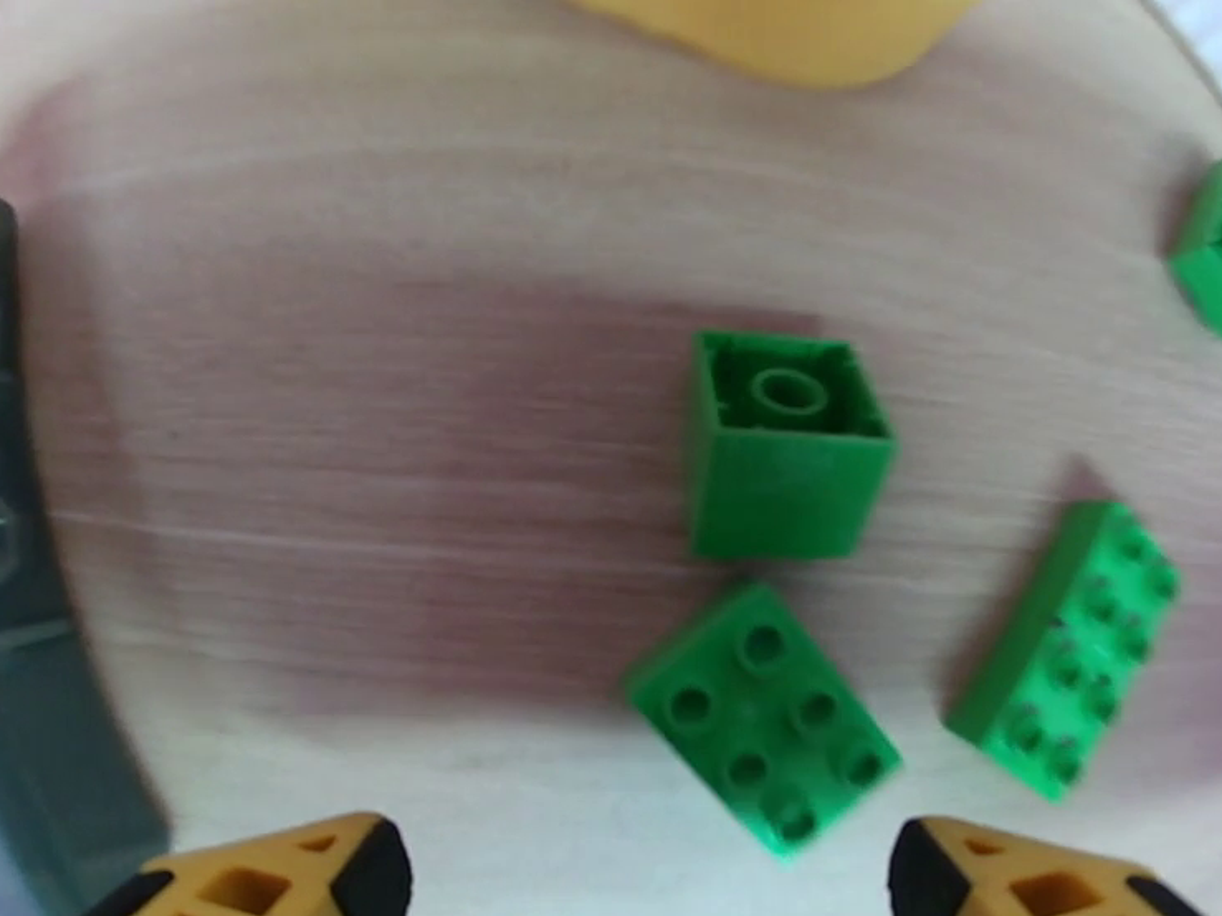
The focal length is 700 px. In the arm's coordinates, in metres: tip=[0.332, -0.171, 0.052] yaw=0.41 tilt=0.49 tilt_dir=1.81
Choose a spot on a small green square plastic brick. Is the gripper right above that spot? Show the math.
Small green square plastic brick: pixel (741, 693)
Spot straight below the gripper: (632, 756)
Offset right in the image ≈ 0.017 m
Offset up in the image ≈ 0.018 m
Image right, in the arm's axes = (cos(yaw), sin(yaw)) = (cos(0.41), sin(0.41)) = (0.917, 0.399)
Image up, in the arm's axes = (-sin(yaw), cos(yaw)) = (-0.399, 0.917)
Move = offset right * image right + offset up * image up = 0.017 * (0.917, 0.399) + 0.018 * (-0.399, 0.917) = (0.008, 0.023) m
New position = tip + move = (0.332, -0.171) + (0.008, 0.023) = (0.340, -0.148) m
Length of the move = sqrt(0.008^2 + 0.023^2) = 0.024 m
Lined up (within 0.02 m)? 0.024 >= 0.02, so no
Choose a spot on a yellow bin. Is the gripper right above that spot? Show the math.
Yellow bin: pixel (806, 43)
Spot straight below the gripper: (632, 756)
Offset right in the image ≈ 0.031 m
Offset up in the image ≈ 0.142 m
Image right, in the arm's axes = (cos(yaw), sin(yaw)) = (cos(0.41), sin(0.41)) = (0.917, 0.399)
Image up, in the arm's axes = (-sin(yaw), cos(yaw)) = (-0.399, 0.917)
Move = offset right * image right + offset up * image up = 0.031 * (0.917, 0.399) + 0.142 * (-0.399, 0.917) = (-0.028, 0.143) m
New position = tip + move = (0.332, -0.171) + (-0.028, 0.143) = (0.304, -0.028) m
Length of the move = sqrt((-0.028)^2 + 0.143^2) = 0.146 m
Lined up (within 0.02 m)? 0.146 >= 0.02, so no
